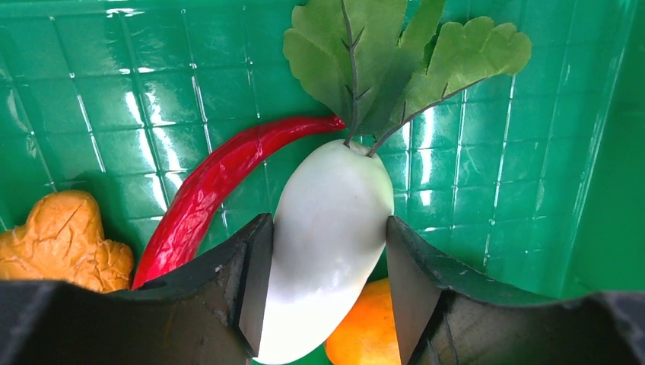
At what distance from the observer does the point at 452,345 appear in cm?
6.7

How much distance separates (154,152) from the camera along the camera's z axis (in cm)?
17.0

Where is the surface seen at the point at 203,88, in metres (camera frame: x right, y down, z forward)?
(-0.061, -0.046, 0.161)

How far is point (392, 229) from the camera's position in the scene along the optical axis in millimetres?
129

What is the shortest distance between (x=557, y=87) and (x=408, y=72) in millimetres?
101

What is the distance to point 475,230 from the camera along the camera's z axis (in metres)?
0.21

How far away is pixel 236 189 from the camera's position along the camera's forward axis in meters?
0.18

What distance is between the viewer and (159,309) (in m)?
0.05

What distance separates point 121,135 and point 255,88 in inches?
2.86

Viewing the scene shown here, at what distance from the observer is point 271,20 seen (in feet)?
0.50

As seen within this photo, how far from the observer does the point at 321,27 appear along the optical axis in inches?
5.41

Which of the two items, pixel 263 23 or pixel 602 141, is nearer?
pixel 263 23

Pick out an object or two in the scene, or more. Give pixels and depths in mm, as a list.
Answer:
- green leaf [387, 61]: 135 mm
- white radish [331, 236]: 134 mm
- red chili [220, 182]: 156 mm

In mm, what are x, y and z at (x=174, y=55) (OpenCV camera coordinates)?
(-72, -60, 154)

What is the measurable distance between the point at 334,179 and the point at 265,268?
44mm

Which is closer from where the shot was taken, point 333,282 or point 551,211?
point 333,282

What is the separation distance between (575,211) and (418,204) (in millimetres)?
107
